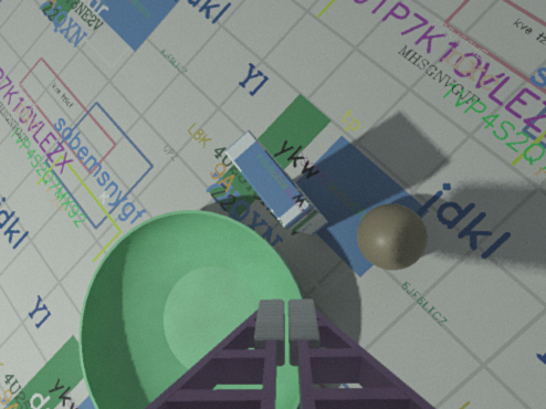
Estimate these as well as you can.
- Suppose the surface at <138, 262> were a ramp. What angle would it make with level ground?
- approximately 43°
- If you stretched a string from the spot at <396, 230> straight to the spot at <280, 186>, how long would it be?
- approximately 78 mm
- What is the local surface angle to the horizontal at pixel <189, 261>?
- approximately 24°
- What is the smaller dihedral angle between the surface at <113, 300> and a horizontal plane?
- approximately 51°
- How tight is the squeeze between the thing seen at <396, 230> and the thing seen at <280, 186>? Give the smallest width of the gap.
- approximately 20 mm
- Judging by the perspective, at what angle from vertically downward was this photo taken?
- approximately 16°
